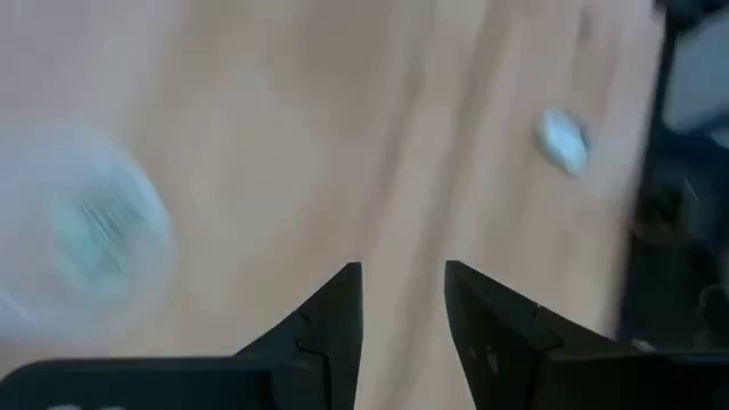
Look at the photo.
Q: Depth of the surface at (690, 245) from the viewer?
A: I'd say 29 cm.
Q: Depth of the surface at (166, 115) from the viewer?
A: I'd say 26 cm.
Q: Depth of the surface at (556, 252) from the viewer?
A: I'd say 31 cm.
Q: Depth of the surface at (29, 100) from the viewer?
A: I'd say 24 cm.
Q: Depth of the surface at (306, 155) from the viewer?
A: I'd say 28 cm.
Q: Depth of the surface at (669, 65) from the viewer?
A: I'd say 36 cm.
